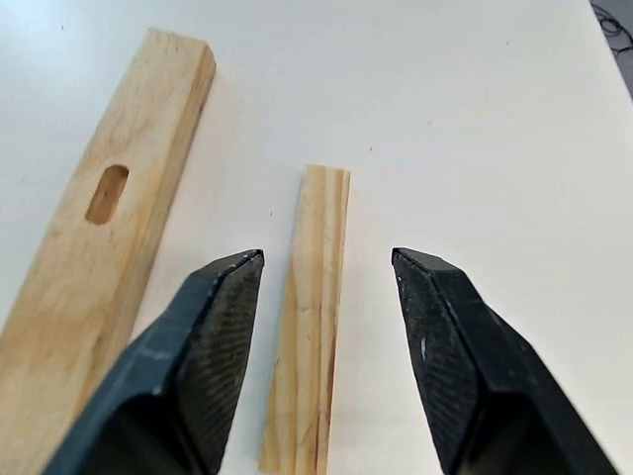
Between the short crossbar at (x=309, y=346) and pixel (x=214, y=197), which is further from where the shot was taken?
Looks like pixel (x=214, y=197).

Between pixel (x=155, y=49) and the slotted leg at (x=90, y=248), which is further from where the shot was taken?
Looks like pixel (x=155, y=49).

Between pixel (x=50, y=394) and pixel (x=121, y=187), which is further from where the shot was taken?
Looks like pixel (x=121, y=187).

So how far away from us is pixel (x=321, y=378) in this picture? (in cm)
Pixel (x=321, y=378) sits about 11.6 centimetres away.

